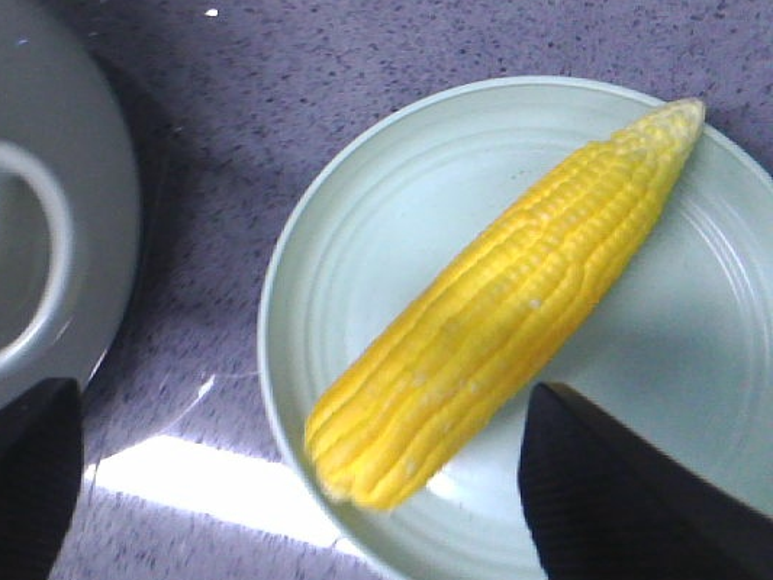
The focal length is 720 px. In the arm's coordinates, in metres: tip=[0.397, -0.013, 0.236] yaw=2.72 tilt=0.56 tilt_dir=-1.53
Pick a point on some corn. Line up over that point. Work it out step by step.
Corn: at (493, 316)
Spot straight below the gripper: (405, 390)
Offset right in the picture ≈ 0.030 m
Offset up in the picture ≈ 0.024 m
Picture right, in the arm's axes = (cos(yaw), sin(yaw)) = (cos(2.72), sin(2.72)) = (-0.912, 0.409)
Picture up, in the arm's axes = (-sin(yaw), cos(yaw)) = (-0.409, -0.912)
Move = offset right * picture right + offset up * picture up = 0.030 * (-0.912, 0.409) + 0.024 * (-0.409, -0.912) = (-0.037, -0.010) m
Goal = tip + move = (0.397, -0.013) + (-0.037, -0.010) = (0.360, -0.023) m
Distance to move = sqrt((-0.037)^2 + (-0.010)^2) = 0.038 m
Lined up already (within 0.02 m)? 0.038 >= 0.02, so no
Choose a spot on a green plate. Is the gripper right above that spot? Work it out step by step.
Green plate: at (672, 353)
Spot straight below the gripper: (405, 390)
Offset right in the picture ≈ 0.092 m
Offset up in the picture ≈ 0.014 m
Picture right, in the arm's axes = (cos(yaw), sin(yaw)) = (cos(2.72), sin(2.72)) = (-0.912, 0.409)
Picture up, in the arm's axes = (-sin(yaw), cos(yaw)) = (-0.409, -0.912)
Move = offset right * picture right + offset up * picture up = 0.092 * (-0.912, 0.409) + 0.014 * (-0.409, -0.912) = (-0.090, 0.025) m
Goal = tip + move = (0.397, -0.013) + (-0.090, 0.025) = (0.307, 0.012) m
Distance to move = sqrt((-0.090)^2 + 0.025^2) = 0.093 m
Lined up (within 0.02 m)? 0.093 >= 0.02, so no
